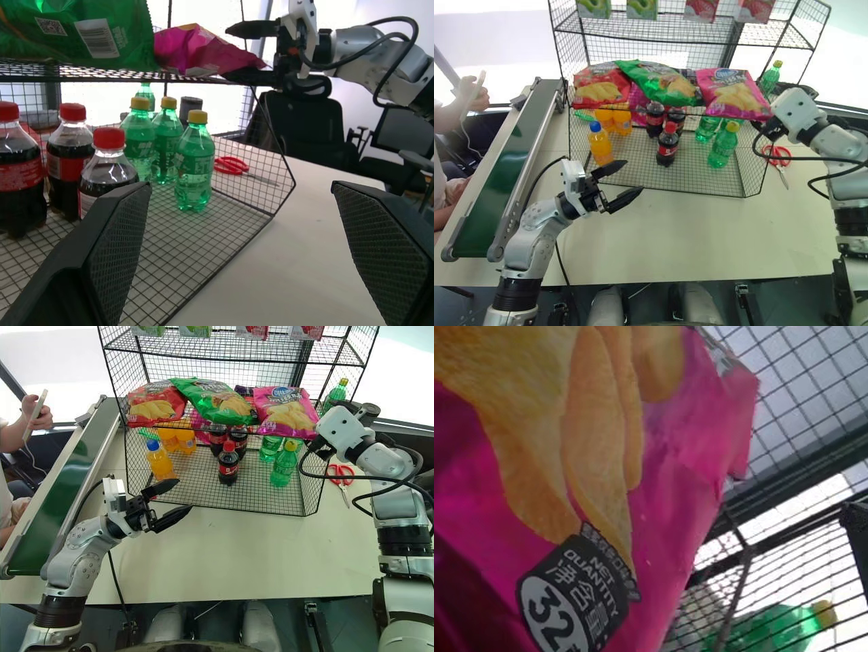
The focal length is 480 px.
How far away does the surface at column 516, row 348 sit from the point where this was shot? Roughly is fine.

About 8 centimeters.

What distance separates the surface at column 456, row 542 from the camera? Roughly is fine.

About 6 centimeters.

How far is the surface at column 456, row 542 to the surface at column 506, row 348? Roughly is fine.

About 3 centimeters.

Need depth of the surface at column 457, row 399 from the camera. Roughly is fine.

About 7 centimeters.

